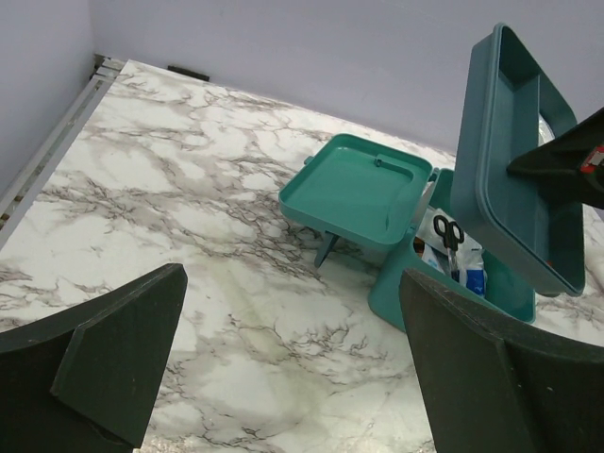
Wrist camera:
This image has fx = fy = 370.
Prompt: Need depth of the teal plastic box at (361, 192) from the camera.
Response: The distance from the camera to the teal plastic box at (361, 192) comes out to 0.516 meters.

